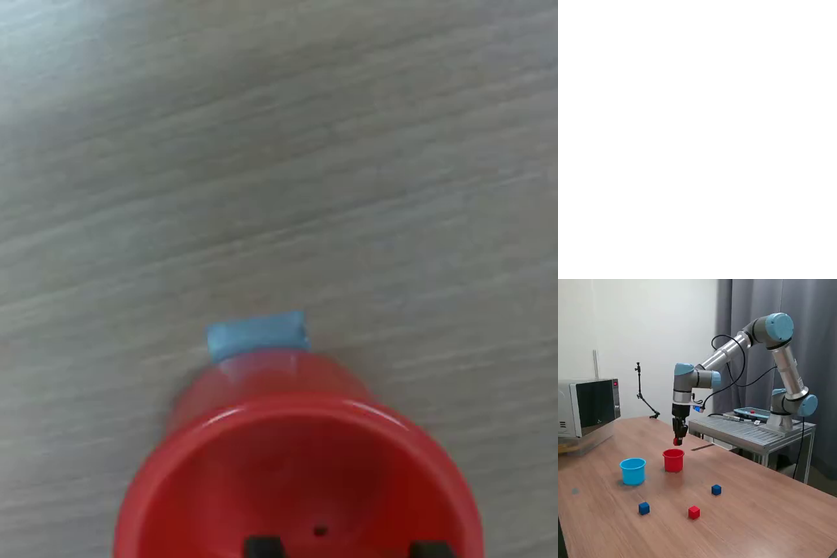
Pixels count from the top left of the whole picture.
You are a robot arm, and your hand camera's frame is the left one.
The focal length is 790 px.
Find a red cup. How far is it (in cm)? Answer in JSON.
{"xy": [299, 499], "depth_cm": 27.1}
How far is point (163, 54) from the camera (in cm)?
24.8
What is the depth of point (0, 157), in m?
0.256
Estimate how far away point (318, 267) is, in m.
0.263
